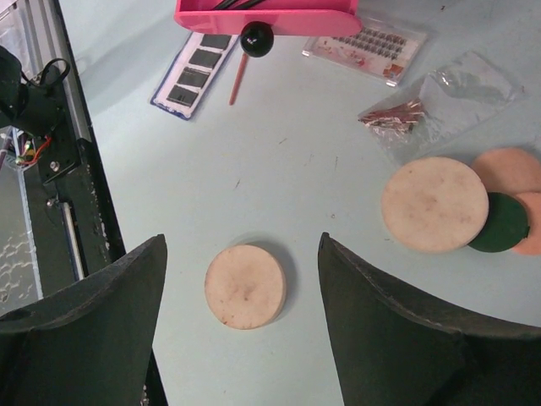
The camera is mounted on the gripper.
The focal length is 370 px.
If I drew a straight line from pixel column 380, row 203 to pixel column 430, row 239, how long would it be (mm)? ~55 millimeters
Looking at this photo, what's the depth of pixel column 161, row 164 (mm)? ~463 millimeters
Depth reading at pixel column 166, row 211 (mm)? ~444 millimeters
Tell me: pixel column 430, row 239 or pixel column 331, row 40, which is nearer the camera? pixel column 430, row 239
Tell me how far into the scene pixel column 531, row 309 sits, measured from the camera. Use mm. ~315 millimeters
Say the depth of pixel column 416, row 209. Use mm. ~343 millimeters
